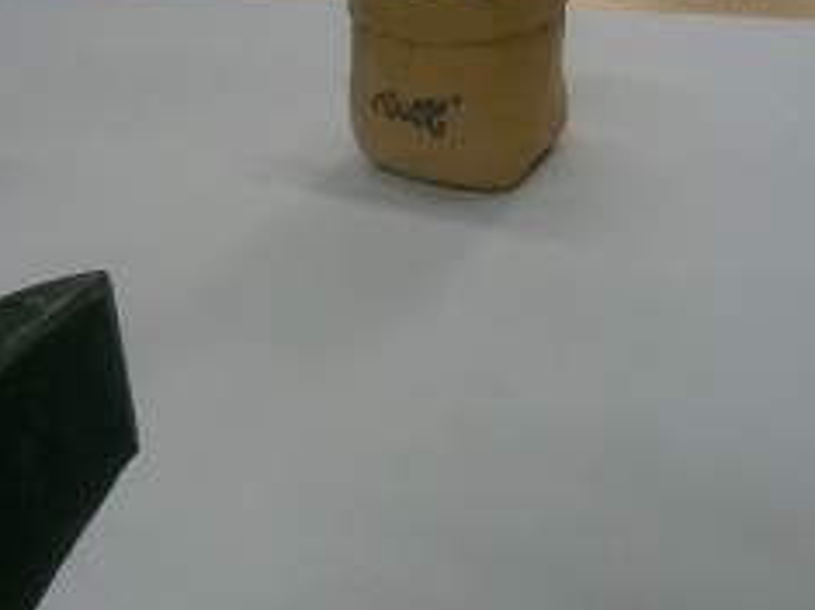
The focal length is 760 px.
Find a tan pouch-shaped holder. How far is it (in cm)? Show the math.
Pixel: (459, 109)
Endpoints: (352, 58), (560, 58)
Apparent size = 560 - 352 = 208 px
Physical size ≈ 7.6 cm
Distance from the camera = focal length × physical size / apparent size = 760 × 7.6 / 208 = 27.8 cm
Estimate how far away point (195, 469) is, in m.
0.196
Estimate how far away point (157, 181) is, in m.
0.321
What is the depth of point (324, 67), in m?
0.399
